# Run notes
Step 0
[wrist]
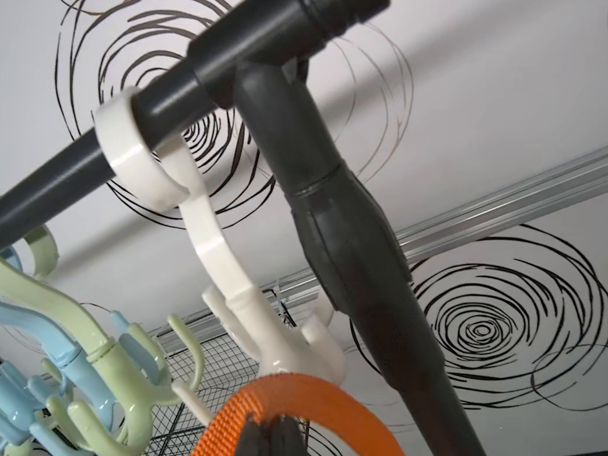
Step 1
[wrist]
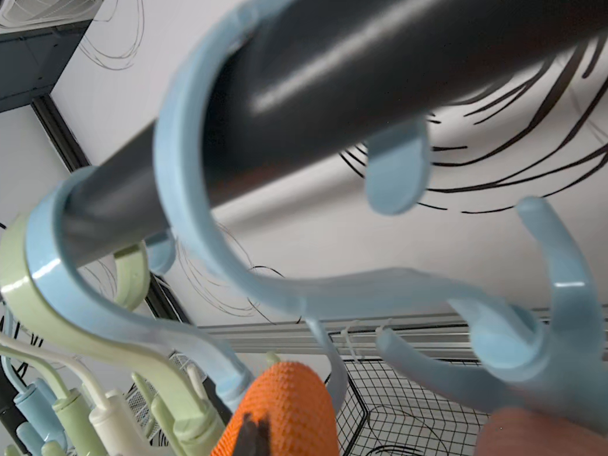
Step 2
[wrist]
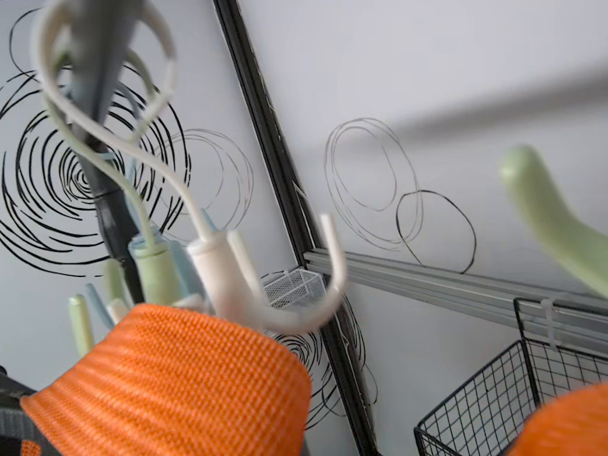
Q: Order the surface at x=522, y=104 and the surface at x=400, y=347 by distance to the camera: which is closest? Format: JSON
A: {"estimate": "surface at x=522, y=104"}
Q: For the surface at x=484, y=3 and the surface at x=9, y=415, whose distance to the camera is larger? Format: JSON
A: {"estimate": "surface at x=484, y=3"}
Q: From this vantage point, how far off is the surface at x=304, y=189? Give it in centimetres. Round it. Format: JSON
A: {"estimate_cm": 74}
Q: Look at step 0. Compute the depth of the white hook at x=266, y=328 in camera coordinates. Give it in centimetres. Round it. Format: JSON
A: {"estimate_cm": 16}
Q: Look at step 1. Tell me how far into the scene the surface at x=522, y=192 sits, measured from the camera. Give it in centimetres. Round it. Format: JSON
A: {"estimate_cm": 36}
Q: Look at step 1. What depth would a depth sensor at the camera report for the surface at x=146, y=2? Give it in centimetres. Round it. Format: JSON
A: {"estimate_cm": 47}
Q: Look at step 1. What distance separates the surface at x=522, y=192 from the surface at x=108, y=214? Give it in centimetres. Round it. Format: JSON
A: {"estimate_cm": 36}
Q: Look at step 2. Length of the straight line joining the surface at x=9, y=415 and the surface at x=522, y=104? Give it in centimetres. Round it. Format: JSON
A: {"estimate_cm": 40}
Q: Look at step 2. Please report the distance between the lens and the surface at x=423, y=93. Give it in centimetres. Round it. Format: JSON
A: {"estimate_cm": 43}
